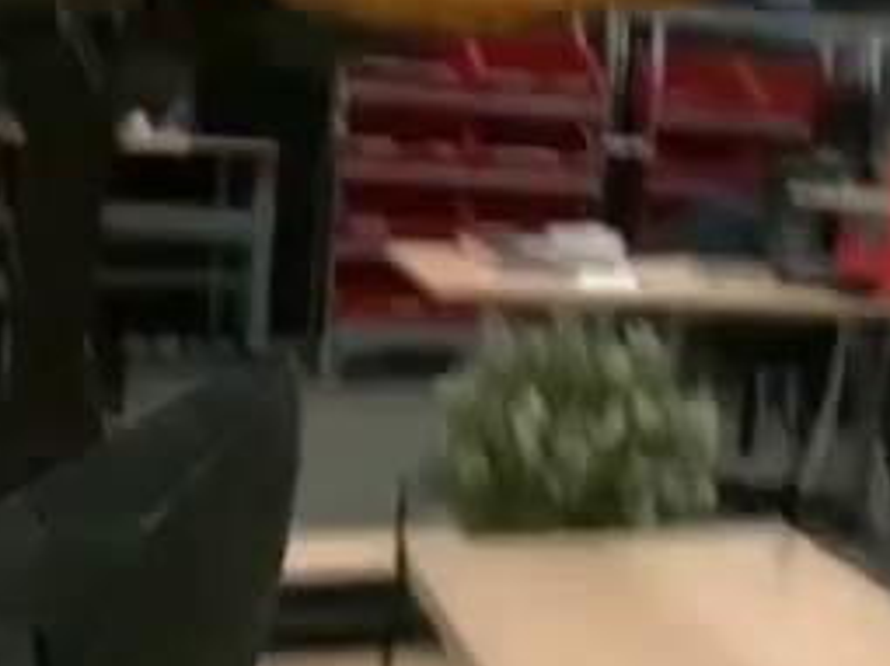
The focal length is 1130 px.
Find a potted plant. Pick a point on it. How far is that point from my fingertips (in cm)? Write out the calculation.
Where the fingertips would meet: at (588, 391), depth ≈ 10.9 cm
Potted plant: at (581, 423), depth ≈ 61.5 cm
Forward = object depth − fingertip depth = 61.5 − 10.9 = 50.6 cm
Right of the fingertips ≈ 4.5 cm
Down from the fingertips ≈ 10.4 cm
Distance = √(forward² + right² + down²) = √(50.6² + 4.5² + 10.4²) = 51.9 cm
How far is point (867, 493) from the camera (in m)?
3.481
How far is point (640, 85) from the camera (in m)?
4.834
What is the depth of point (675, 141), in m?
4.691
